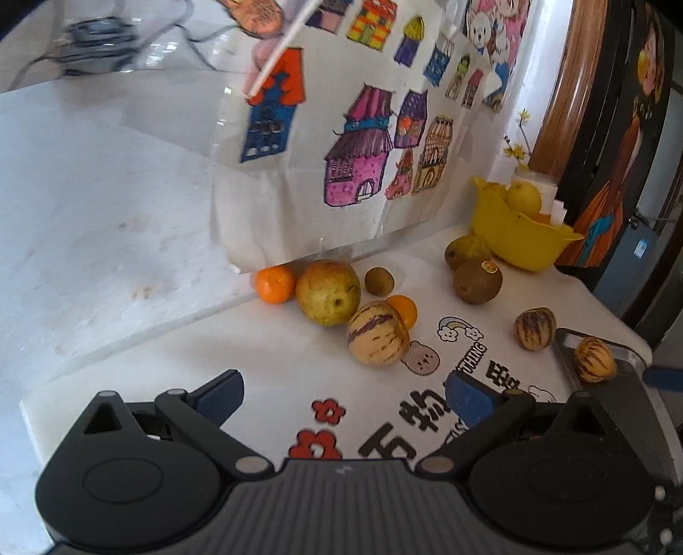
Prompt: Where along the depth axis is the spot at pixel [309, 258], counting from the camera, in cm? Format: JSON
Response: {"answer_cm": 28.1}

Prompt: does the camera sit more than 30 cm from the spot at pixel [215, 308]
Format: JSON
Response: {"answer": false}

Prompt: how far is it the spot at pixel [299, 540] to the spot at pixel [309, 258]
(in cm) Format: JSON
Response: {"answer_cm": 25.4}

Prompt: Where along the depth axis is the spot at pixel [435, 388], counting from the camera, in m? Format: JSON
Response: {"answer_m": 0.230}

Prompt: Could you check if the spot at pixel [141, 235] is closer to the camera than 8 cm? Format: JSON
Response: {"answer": false}

